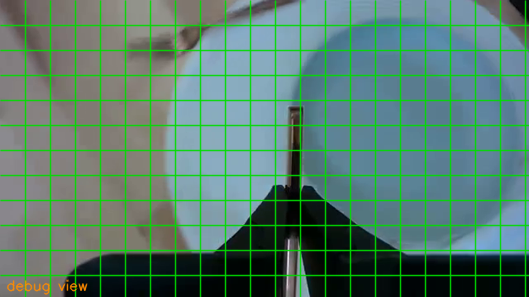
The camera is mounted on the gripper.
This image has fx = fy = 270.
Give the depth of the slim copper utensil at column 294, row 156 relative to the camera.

10.2 cm

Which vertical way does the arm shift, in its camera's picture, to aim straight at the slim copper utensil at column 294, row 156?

up

